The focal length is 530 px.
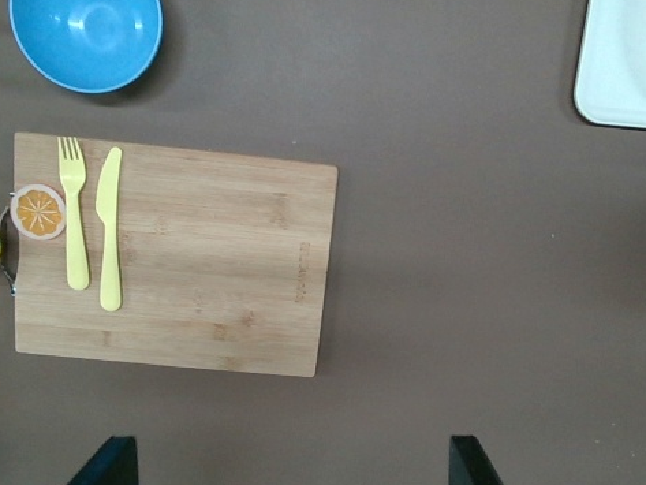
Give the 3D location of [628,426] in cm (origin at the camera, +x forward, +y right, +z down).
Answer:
(64.2, 37.8, 22.8)

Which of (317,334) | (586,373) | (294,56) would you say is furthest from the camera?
(586,373)

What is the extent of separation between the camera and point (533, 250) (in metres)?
0.595

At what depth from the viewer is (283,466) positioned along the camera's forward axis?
630 mm

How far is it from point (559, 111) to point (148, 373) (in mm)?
539

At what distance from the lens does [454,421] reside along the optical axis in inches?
24.78

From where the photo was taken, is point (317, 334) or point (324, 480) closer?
point (317, 334)

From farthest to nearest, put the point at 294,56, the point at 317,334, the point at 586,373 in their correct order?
the point at 586,373
the point at 317,334
the point at 294,56

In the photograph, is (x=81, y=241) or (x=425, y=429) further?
(x=425, y=429)

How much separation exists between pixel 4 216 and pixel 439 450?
0.556m

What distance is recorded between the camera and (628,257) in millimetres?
602

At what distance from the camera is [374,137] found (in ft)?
1.846

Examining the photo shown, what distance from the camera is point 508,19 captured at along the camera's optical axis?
54.7 cm

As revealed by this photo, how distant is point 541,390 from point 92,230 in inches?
21.34

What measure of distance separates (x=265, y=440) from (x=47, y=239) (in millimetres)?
330

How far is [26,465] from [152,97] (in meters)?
0.449

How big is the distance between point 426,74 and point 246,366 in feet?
1.218

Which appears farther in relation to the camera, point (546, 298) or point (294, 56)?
point (546, 298)

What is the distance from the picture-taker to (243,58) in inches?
21.31

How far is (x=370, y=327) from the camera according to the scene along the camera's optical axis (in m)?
0.602

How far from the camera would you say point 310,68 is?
547mm

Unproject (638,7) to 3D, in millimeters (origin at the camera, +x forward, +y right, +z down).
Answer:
(552, 332, -247)

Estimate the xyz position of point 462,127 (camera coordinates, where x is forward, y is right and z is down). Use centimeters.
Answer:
(56.6, 14.9, -12.3)
